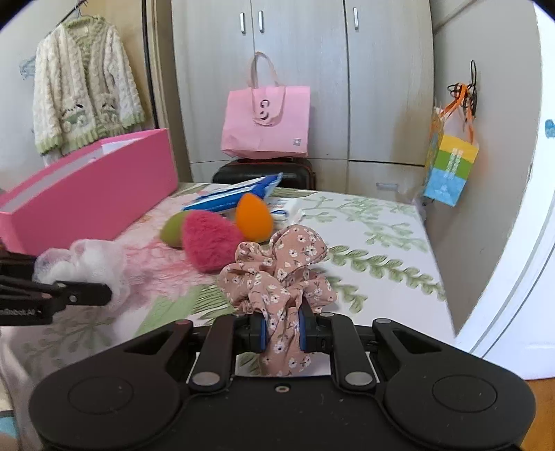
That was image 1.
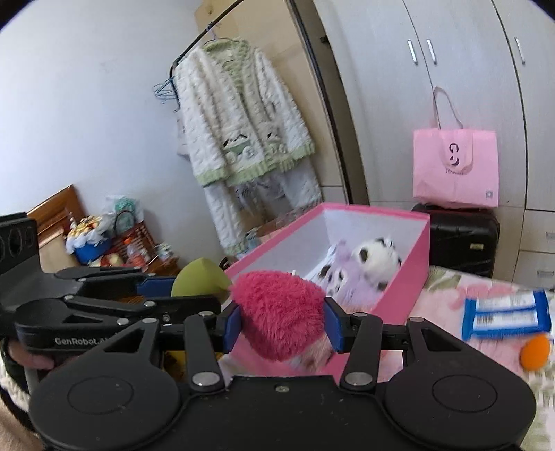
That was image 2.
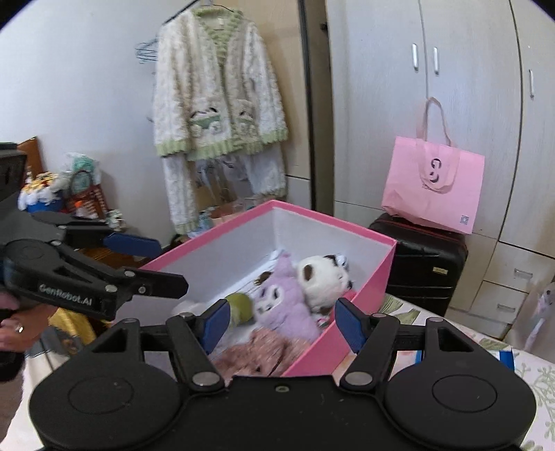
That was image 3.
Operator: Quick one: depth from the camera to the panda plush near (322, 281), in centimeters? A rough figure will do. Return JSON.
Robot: {"result_cm": 31}
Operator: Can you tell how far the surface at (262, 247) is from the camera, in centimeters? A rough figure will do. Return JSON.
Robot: {"result_cm": 42}
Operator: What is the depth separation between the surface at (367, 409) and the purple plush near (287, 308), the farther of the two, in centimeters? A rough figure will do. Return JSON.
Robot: {"result_cm": 24}
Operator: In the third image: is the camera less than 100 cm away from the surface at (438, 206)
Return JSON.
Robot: {"result": true}
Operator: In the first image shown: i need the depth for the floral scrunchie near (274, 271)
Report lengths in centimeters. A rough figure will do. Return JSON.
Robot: {"result_cm": 14}
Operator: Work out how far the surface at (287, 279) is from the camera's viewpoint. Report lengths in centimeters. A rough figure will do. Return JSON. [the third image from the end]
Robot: {"result_cm": 14}
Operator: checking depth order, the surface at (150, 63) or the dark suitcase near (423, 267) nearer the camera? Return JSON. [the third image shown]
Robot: {"result": "dark suitcase near (423, 267)"}
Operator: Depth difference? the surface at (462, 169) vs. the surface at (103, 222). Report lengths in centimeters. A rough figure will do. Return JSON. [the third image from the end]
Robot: {"result_cm": 24}
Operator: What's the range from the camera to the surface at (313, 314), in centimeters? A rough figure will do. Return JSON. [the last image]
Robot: {"result_cm": 33}
